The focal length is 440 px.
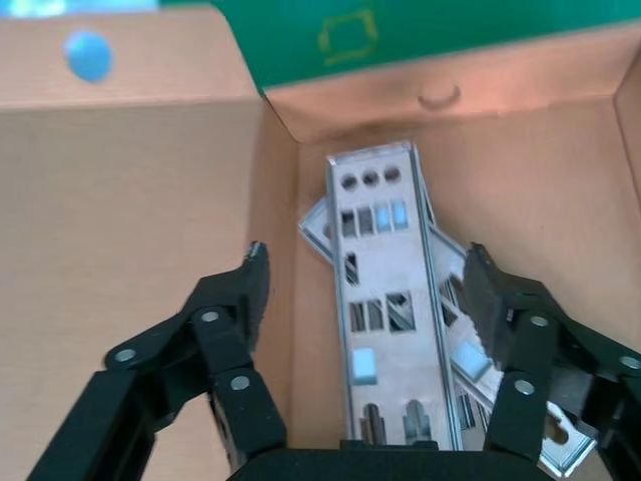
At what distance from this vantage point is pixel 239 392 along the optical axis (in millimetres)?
90

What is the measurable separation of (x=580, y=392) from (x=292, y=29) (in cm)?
27.6

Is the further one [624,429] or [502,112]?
[502,112]

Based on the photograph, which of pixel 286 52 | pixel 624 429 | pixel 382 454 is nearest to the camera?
pixel 382 454

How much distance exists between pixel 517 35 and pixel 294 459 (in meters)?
0.263

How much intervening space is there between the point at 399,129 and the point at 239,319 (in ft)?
0.554

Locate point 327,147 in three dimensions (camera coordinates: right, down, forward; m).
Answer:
(0.004, -0.055, 0.261)

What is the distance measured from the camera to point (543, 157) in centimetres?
22.6

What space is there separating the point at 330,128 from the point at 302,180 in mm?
34

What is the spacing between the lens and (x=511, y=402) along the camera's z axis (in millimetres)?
86

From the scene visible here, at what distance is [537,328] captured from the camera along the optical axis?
110 mm

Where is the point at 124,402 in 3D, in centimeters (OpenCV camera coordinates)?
(-4.0, 3.3, 9.0)

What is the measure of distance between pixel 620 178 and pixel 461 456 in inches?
8.03

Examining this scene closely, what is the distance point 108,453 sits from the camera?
0.271 feet

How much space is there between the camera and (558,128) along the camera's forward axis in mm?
229

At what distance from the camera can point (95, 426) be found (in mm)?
84

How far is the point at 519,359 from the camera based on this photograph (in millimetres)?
98

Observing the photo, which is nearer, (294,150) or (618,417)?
(618,417)

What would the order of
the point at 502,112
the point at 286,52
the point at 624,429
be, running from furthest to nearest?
the point at 286,52 → the point at 502,112 → the point at 624,429

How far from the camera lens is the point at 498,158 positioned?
23.2 cm

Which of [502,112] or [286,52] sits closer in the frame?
[502,112]

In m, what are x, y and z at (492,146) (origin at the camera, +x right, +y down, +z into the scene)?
(0.095, -0.052, 0.236)

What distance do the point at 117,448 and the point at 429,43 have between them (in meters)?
0.259
